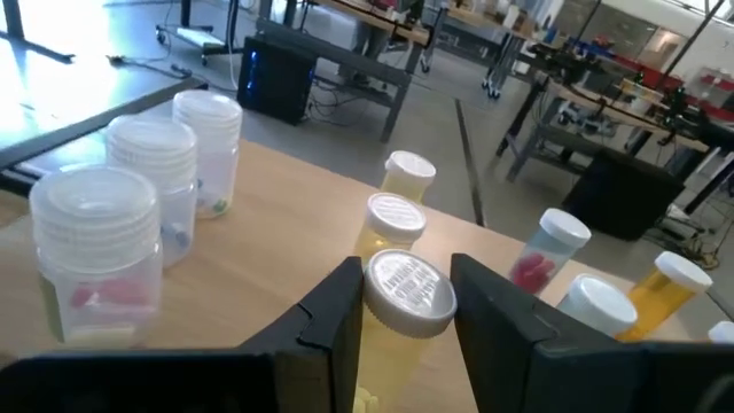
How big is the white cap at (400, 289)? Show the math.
Actual span ≈ 2.5 cm
Opposite edges: (366, 267), (449, 322)
Apparent span = sqrt((449 - 366)^2 + (322 - 267)^2) = 100 px
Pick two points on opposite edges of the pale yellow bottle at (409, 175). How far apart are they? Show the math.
Actual span ≈ 2.6 cm
Opposite edges: (386, 168), (432, 183)
Apparent span = sqrt((432 - 386)^2 + (183 - 168)^2) = 48 px
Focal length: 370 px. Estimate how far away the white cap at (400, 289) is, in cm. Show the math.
Distance = focal length * actual span / apparent span = 370 * 2.5 / 100 = 9.2 cm
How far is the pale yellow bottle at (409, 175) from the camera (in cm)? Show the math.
Distance = focal length * actual span / apparent span = 370 * 2.6 / 48 = 20.0 cm
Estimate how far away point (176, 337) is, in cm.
14.6
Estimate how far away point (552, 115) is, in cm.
300.6
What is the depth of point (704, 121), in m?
3.28
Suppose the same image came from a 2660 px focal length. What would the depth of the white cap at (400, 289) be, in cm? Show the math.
Distance = focal length * actual span / apparent span = 2660 * 2.5 / 100 = 66.5 cm
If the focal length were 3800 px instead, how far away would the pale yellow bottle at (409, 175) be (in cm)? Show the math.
Distance = focal length * actual span / apparent span = 3800 * 2.6 / 48 = 205.8 cm
